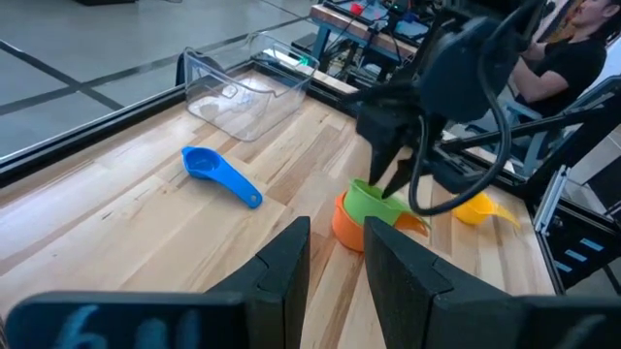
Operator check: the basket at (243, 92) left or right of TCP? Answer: left
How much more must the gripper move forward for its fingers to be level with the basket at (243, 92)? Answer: roughly 418 millimeters
